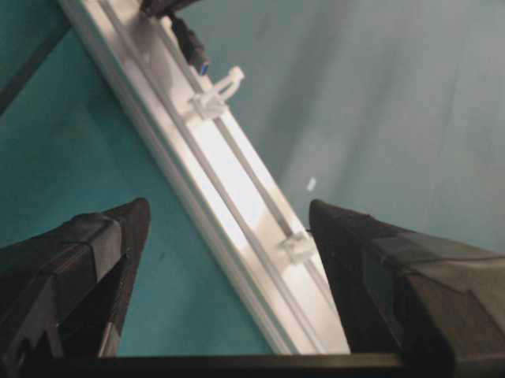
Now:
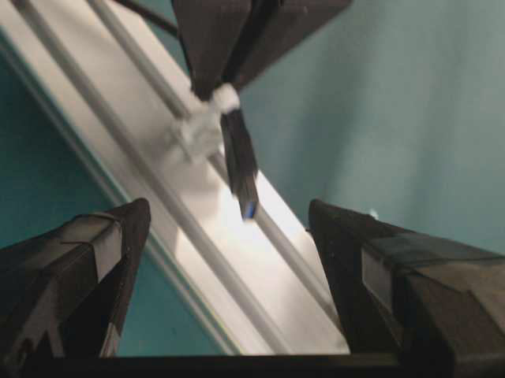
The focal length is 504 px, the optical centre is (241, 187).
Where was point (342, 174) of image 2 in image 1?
[298, 153]
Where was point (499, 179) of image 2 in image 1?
[405, 173]
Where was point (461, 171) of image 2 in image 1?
[379, 164]
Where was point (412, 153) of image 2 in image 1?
[346, 147]
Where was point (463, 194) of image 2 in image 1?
[378, 179]
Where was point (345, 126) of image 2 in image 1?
[303, 123]
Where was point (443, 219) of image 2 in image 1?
[363, 192]
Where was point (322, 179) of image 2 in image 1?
[284, 154]
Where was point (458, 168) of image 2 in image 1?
[377, 162]
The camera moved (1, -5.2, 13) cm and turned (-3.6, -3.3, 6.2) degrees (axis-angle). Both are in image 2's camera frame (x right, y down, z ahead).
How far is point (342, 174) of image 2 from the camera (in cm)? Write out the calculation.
Same point in image 1: (298, 153)
Lens distortion: small
Corrected for the turn = (298, 153) rotated by (3.6, 3.3, -6.2) degrees = (322, 113)
Disparity in y = 113 − 174 = -61 px
Pixels from centre = 113 − 187 = -74 px
Depth = (focal length × move down − pixels from centre × move ahead) / disparity = (504 × (-5.2) − (-74) × 13) / (-61) = (-2620.8 − (-962)) / (-61) = -1658.8 / (-61) = 27.2 cm
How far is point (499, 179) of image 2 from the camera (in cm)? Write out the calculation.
Same point in image 1: (405, 173)
Lens distortion: small
Corrected for the turn = (405, 173) rotated by (3.6, 3.3, -6.2) degrees = (434, 121)
Disparity in x = 434 − 499 = -65 px
Pixels from centre = 434 − 241 = 193 px
Depth = (focal length × move right − pixels from centre × move ahead) / disparity = (504 × 1 − 193 × 13) / (-65) = (504 − 2509) / (-65) = -2005 / (-65) = 30.8 cm
